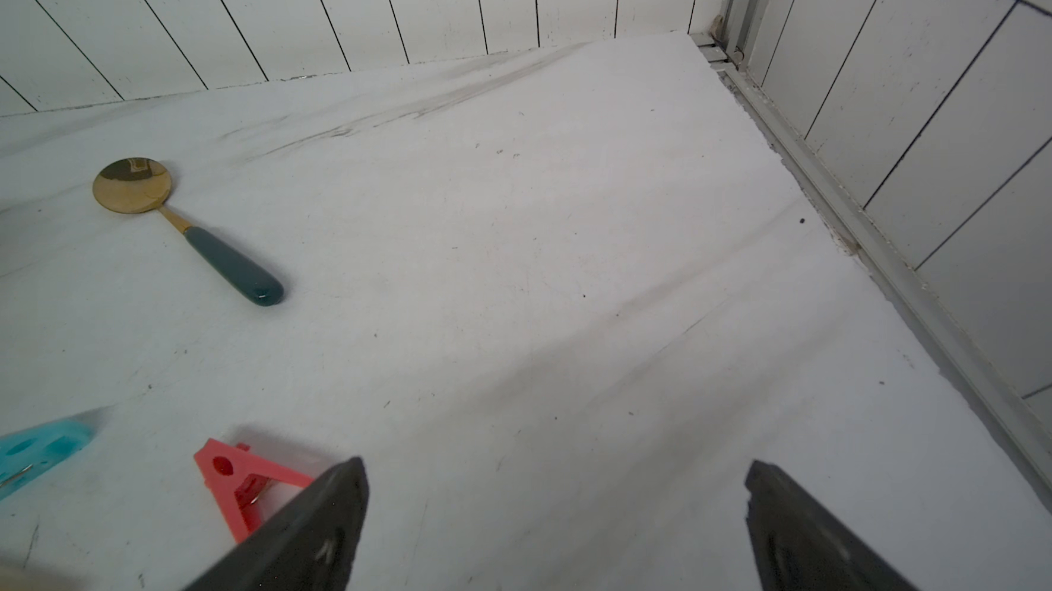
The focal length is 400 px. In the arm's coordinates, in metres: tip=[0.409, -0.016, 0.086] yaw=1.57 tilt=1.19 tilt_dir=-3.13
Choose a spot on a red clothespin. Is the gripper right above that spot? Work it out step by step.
Red clothespin: pixel (239, 474)
Going straight down, the gripper lands at: (566, 539)
Offset right in the picture: about -0.127 m
Offset up in the picture: about 0.018 m
Picture right, in the arm's axes = (cos(yaw), sin(yaw)) = (cos(1.57), sin(1.57)) = (0.001, 1.000)
Picture up, in the arm's axes = (-sin(yaw), cos(yaw)) = (-1.000, 0.001)
Move = offset right * picture right + offset up * picture up = -0.127 * (0.001, 1.000) + 0.018 * (-1.000, 0.001) = (-0.018, -0.127) m
Goal = tip + move = (0.409, -0.016) + (-0.018, -0.127) = (0.391, -0.143) m
Distance to move = sqrt((-0.018)^2 + (-0.127)^2) = 0.128 m
Lined up (within 0.02 m)? 0.128 >= 0.02, so no
